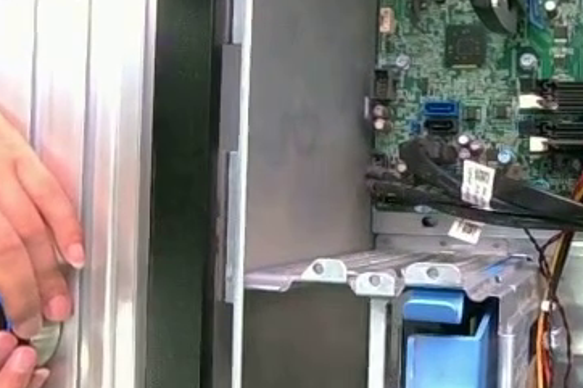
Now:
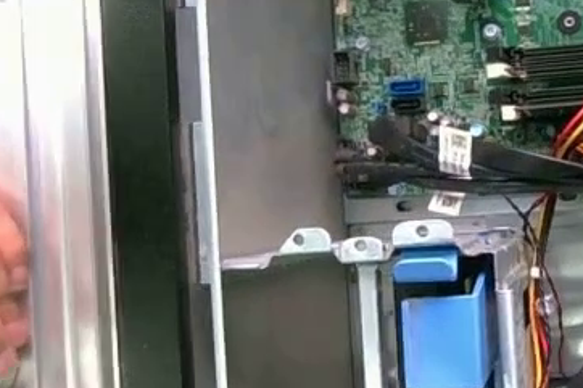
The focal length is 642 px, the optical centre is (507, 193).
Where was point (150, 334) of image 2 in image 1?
[175, 345]
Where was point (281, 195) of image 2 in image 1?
[310, 208]
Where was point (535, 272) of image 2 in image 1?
[545, 306]
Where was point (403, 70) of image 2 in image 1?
[439, 90]
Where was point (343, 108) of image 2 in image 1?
[379, 124]
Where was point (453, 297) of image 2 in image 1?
[456, 337]
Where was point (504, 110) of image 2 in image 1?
[533, 141]
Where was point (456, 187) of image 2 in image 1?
[477, 216]
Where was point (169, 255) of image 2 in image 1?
[198, 274]
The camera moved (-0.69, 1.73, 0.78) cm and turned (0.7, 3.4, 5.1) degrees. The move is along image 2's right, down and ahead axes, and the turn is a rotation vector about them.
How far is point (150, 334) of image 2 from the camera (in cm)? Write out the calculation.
Match in image 1: (175, 345)
Lens distortion: small
Without the rotation = (175, 345) rotated by (-0.7, -3.4, -5.1) degrees = (140, 390)
Parallax in y = 390 - 334 = 56 px
Pixels from centre = 390 - 193 = 197 px
Depth = (focal length × move down - pixels from centre × move ahead) / parallax = (642 × 1.73 - 197 × 0.78) / 56 = (1110.66 - 153.66) / 56 = 957 / 56 = 17.1 cm
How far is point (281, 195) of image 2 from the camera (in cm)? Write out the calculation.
Match in image 1: (310, 208)
Lens distortion: small
Without the rotation = (310, 208) rotated by (-0.7, -3.4, -5.1) degrees = (270, 236)
Parallax in y = 236 - 195 = 41 px
Pixels from centre = 236 - 193 = 43 px
Depth = (focal length × move down - pixels from centre × move ahead) / parallax = (642 × 1.73 - 43 × 0.78) / 41 = (1110.66 - 33.54) / 41 = 1077.12 / 41 = 26.3 cm
